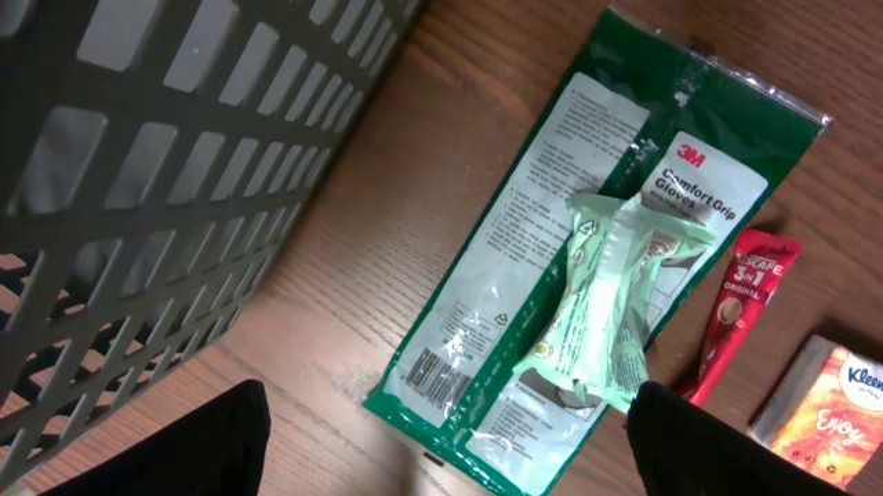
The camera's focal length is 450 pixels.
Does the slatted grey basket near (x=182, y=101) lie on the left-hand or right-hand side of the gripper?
left

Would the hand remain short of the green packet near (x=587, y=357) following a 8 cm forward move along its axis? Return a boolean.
true

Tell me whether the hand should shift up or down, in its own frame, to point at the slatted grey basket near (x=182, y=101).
up

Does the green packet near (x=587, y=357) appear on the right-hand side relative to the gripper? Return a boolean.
true

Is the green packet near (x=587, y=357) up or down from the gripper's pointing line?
down

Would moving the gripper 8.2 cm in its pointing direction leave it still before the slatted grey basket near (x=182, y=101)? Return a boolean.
false

